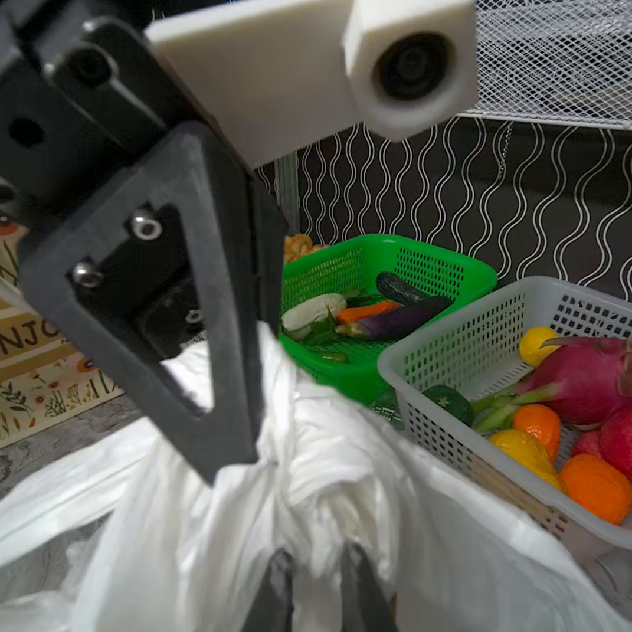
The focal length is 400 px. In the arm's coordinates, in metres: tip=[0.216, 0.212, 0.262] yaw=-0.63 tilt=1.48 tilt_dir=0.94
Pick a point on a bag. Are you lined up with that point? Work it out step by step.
Bag: at (305, 505)
Going straight down, the gripper lands at: (314, 569)
Error right in the picture ~ -0.003 m
Error up in the picture ~ 0.005 m
Picture right, in the arm's axes = (cos(yaw), sin(yaw)) = (cos(-0.63), sin(-0.63)) = (0.808, -0.589)
Picture up, in the arm's axes = (-sin(yaw), cos(yaw)) = (0.589, 0.808)
Move = error right * picture right + error up * picture up = -0.003 * (0.808, -0.589) + 0.005 * (0.589, 0.808) = (0.001, 0.006) m
New position = tip + move = (0.216, 0.212) + (0.001, 0.006) = (0.217, 0.218) m
Distance to move = sqrt(0.001**2 + 0.006**2) = 0.006 m
Lined up (within 0.02 m)? 0.006 < 0.02, so yes
